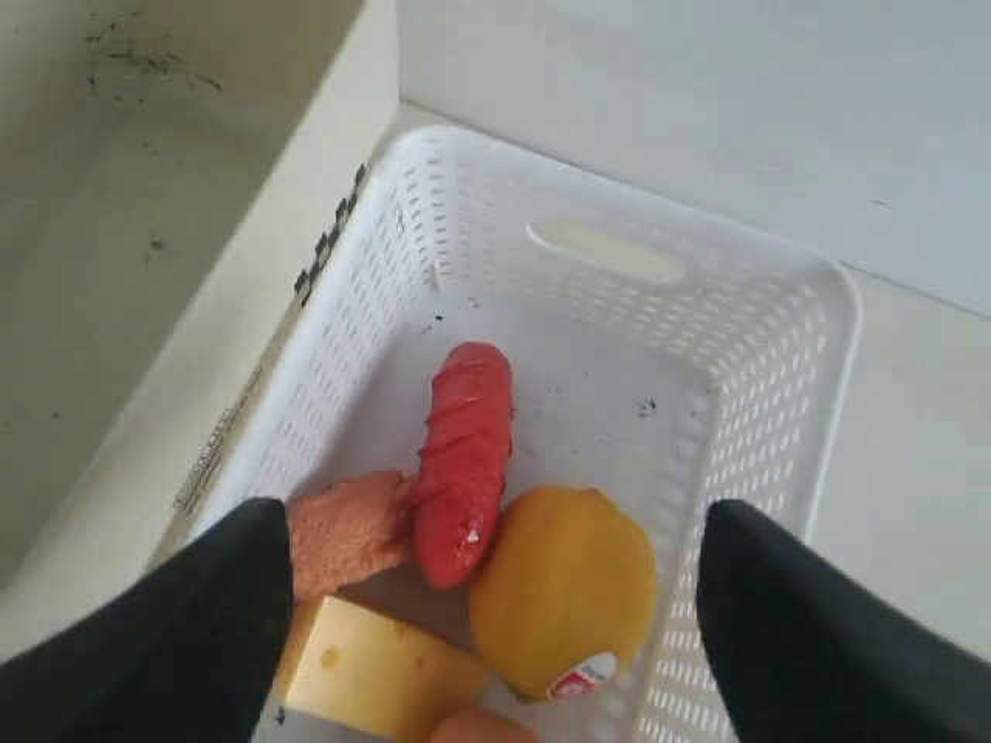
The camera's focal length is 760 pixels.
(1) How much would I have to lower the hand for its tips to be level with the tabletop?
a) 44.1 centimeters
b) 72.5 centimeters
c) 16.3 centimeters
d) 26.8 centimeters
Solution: c) 16.3 centimeters
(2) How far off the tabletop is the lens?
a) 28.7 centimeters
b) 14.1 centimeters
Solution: a) 28.7 centimeters
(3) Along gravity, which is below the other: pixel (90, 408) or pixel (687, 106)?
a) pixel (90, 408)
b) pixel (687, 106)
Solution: a) pixel (90, 408)
